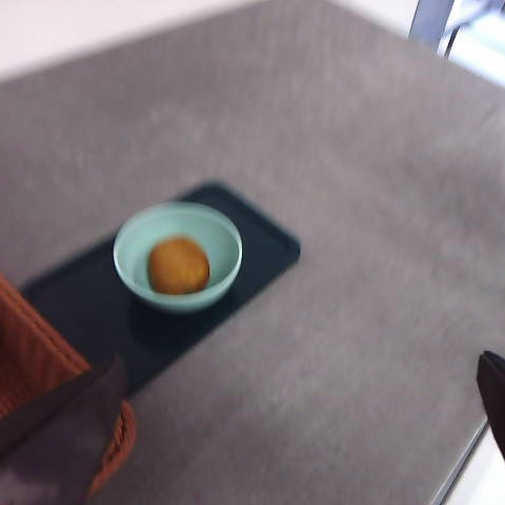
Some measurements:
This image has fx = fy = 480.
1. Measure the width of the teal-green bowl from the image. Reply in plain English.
Just about 0.121 metres.
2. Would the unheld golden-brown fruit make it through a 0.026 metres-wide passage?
No.
